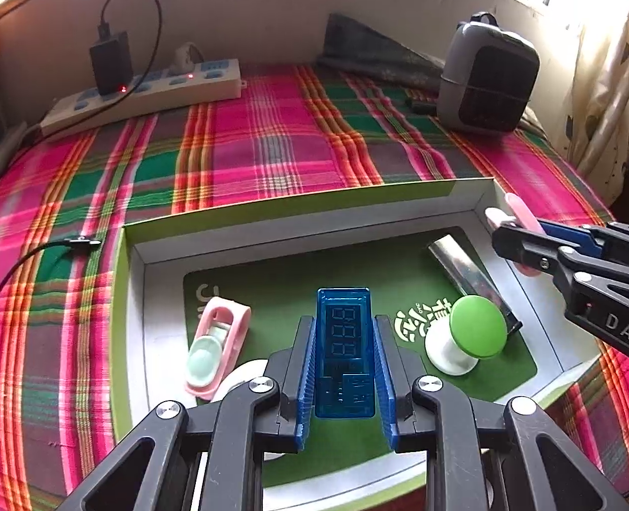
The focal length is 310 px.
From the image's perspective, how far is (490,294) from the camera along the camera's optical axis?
0.162 metres

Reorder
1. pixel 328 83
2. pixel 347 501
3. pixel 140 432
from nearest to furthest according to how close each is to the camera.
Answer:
pixel 140 432 < pixel 347 501 < pixel 328 83

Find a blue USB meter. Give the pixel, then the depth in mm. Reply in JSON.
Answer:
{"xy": [344, 351], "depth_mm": 111}

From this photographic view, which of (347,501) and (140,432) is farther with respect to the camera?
(347,501)

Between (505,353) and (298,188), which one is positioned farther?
(298,188)

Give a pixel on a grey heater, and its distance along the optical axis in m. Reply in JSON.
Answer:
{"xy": [489, 79], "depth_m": 0.244}

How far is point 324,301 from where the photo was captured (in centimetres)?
12.0

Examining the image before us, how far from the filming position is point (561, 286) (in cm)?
10.2

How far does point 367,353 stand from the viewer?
0.110 metres

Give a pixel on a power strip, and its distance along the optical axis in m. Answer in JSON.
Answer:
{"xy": [147, 99], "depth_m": 0.266}

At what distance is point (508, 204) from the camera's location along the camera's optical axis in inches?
5.63

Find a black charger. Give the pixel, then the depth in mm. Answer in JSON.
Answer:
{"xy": [111, 61], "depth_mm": 232}

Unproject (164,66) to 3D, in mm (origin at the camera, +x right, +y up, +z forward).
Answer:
(-213, 254, 328)

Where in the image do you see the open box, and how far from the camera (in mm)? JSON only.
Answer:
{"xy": [292, 211], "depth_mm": 167}

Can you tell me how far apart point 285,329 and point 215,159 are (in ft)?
0.493

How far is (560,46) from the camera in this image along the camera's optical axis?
1.215ft

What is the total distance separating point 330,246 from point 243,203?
0.198 ft

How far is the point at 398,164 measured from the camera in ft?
0.821

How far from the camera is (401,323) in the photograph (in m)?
0.160

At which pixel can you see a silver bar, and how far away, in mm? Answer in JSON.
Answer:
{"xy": [467, 268], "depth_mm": 171}

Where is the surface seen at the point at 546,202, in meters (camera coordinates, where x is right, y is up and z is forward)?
(0.239, 0.054, 0.249)

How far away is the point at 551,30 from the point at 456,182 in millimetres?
563

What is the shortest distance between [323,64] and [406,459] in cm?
45.4
